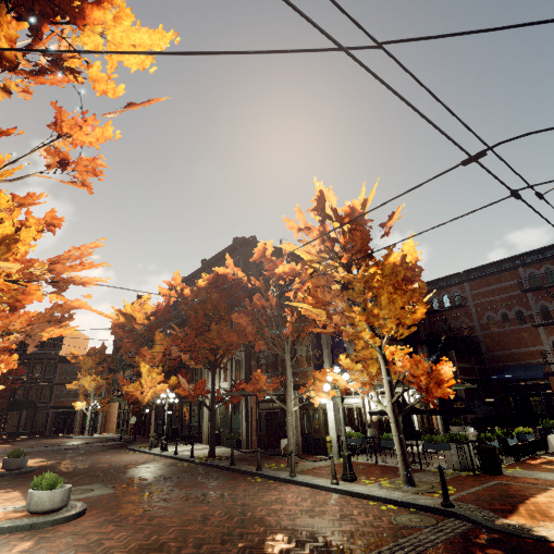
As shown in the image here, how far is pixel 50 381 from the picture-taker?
45.6 meters

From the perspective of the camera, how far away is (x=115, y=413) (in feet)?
136

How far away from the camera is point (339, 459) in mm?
16616

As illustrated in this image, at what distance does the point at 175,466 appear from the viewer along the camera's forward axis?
668 inches

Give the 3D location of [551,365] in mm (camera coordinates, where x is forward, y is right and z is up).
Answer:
(24951, 18604, -5973)

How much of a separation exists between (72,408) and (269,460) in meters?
38.6

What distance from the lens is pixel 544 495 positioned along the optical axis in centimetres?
972

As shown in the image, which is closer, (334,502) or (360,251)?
(334,502)

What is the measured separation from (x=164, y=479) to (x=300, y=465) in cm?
565

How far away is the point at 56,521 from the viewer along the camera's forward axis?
8.46m

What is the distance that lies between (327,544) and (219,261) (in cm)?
2338

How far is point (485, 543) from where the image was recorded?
692 centimetres

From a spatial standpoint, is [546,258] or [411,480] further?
[546,258]

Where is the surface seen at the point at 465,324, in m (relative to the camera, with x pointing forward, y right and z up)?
(29.91, 15.53, -3.94)

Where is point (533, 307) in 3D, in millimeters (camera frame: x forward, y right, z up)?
(26257, 18476, -2167)

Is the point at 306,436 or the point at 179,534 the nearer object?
the point at 179,534

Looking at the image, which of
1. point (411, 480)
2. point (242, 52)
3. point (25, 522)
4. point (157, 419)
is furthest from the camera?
point (157, 419)

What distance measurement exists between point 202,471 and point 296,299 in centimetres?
869

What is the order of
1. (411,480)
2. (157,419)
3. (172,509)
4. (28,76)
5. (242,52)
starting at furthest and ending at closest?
1. (157,419)
2. (411,480)
3. (172,509)
4. (28,76)
5. (242,52)

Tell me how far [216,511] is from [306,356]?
11.2 meters

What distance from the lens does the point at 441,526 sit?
791 cm

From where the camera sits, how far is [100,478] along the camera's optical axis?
47.3ft

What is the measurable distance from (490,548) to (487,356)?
2458 cm
